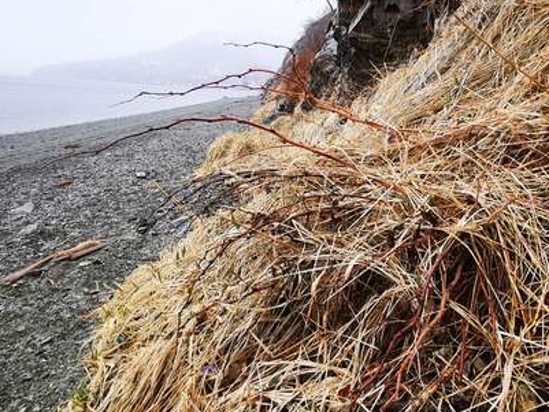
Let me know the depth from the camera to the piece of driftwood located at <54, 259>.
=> 4.431 m
